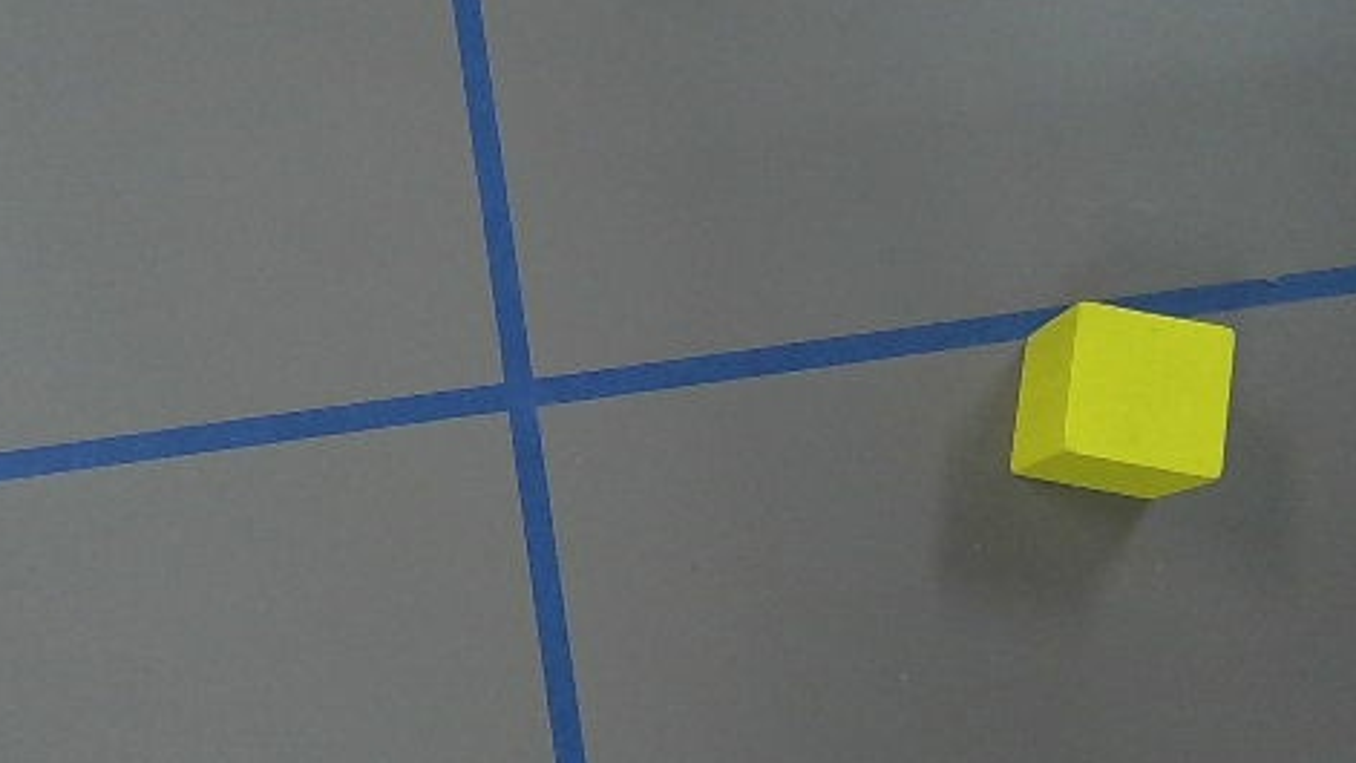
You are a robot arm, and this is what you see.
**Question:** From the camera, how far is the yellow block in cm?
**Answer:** About 41.7 centimetres.

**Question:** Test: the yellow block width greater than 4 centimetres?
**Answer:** Yes.

